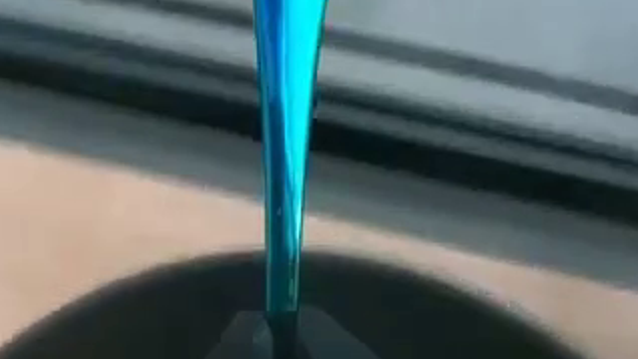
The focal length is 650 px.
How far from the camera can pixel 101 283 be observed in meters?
0.195

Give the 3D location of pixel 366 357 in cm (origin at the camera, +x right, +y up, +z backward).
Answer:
(0.6, -2.3, -8.6)

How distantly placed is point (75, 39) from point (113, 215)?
0.075m

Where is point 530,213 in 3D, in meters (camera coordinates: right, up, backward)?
(0.071, -0.012, -0.237)

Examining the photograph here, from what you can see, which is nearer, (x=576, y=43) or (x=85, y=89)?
(x=85, y=89)

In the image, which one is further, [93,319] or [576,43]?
[576,43]

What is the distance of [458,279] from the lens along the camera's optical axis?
8.50 inches

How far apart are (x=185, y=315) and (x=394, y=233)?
11.5cm

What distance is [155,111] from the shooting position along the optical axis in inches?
9.39

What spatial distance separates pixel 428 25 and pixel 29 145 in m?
1.410

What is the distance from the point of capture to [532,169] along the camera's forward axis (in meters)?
0.232

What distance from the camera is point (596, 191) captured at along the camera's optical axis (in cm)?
23.4

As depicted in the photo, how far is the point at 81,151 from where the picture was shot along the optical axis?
226 millimetres

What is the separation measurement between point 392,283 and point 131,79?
0.147 m

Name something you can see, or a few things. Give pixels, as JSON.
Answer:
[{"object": "thin blue utensil", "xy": [285, 45]}]

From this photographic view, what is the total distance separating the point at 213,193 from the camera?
0.222m

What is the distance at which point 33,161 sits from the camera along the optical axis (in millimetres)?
220

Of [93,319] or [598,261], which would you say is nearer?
[93,319]
